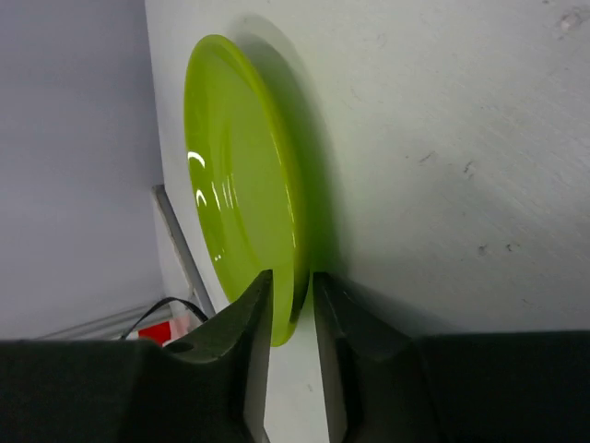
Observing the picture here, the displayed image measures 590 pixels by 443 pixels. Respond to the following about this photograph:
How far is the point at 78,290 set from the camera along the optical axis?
62.2 centimetres

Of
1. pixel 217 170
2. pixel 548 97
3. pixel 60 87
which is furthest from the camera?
pixel 60 87

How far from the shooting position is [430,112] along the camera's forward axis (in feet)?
0.27

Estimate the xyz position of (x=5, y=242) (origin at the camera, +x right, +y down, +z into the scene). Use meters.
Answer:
(-0.413, 0.026, 0.505)

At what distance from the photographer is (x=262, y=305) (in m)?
0.11

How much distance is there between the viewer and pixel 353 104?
10.3 centimetres

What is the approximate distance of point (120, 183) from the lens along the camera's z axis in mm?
511

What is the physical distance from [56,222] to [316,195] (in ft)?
1.71

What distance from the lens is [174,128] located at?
13.09 inches

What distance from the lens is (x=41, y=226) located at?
0.51m

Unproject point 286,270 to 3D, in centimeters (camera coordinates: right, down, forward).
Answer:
(-0.6, 2.1, 16.0)

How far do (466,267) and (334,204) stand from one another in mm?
51

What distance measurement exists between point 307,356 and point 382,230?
0.306ft

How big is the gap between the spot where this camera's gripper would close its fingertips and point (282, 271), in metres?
0.02

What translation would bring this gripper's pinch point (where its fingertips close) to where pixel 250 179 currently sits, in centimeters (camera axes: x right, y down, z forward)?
(-2.3, -4.5, 3.2)

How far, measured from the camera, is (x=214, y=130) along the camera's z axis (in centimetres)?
20.4

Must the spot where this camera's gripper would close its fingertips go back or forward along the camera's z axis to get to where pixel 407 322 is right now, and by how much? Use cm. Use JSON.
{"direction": "back", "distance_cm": 4.3}

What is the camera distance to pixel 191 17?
207 millimetres

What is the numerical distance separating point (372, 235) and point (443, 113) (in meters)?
0.04

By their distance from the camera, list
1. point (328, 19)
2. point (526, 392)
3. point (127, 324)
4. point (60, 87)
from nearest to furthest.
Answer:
point (526, 392) < point (328, 19) < point (60, 87) < point (127, 324)

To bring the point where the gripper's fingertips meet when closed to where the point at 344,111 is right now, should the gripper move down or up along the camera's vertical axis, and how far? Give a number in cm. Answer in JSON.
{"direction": "up", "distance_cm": 5.7}

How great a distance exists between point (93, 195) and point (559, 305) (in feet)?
1.83

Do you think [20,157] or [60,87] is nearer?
[60,87]

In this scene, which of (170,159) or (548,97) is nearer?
(548,97)

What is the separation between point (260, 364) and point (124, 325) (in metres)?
0.69

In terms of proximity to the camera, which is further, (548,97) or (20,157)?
(20,157)

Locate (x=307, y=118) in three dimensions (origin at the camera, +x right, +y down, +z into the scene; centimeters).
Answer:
(0.3, -3.6, 12.6)
